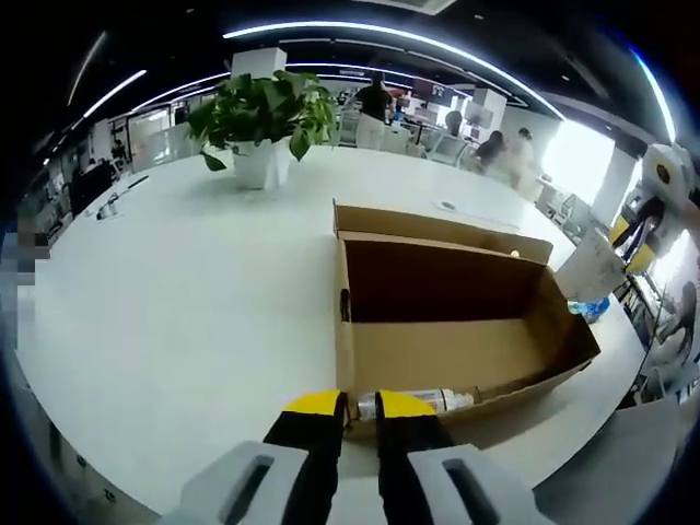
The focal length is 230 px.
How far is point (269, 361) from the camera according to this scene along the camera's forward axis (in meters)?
0.206

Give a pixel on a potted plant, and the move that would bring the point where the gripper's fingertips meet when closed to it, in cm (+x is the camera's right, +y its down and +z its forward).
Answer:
(263,120), offset (-18.5, -36.6, 20.4)

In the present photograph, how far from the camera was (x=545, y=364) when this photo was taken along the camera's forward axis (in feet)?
0.761

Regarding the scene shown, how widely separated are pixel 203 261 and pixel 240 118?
0.278 metres

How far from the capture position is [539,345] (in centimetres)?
25.1

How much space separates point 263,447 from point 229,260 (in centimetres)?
30.6

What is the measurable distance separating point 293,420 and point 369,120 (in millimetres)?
2862

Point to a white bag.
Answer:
[591, 268]

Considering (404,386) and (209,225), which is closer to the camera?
(404,386)

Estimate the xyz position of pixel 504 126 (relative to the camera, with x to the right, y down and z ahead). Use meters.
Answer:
(3.499, -3.879, 3.783)

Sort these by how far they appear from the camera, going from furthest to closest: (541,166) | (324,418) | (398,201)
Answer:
(541,166) > (398,201) > (324,418)

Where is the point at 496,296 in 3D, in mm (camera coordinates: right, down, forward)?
(185, 16, 279)

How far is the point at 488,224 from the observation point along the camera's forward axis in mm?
528

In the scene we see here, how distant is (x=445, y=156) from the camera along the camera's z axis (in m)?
2.257

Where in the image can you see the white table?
(186,317)

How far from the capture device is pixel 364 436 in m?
0.168

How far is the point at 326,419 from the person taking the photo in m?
0.076

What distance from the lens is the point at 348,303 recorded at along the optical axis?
0.548 feet

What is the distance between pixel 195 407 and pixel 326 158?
0.818 metres

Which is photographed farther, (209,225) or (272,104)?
(209,225)

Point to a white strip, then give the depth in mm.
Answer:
[434,398], 170 mm
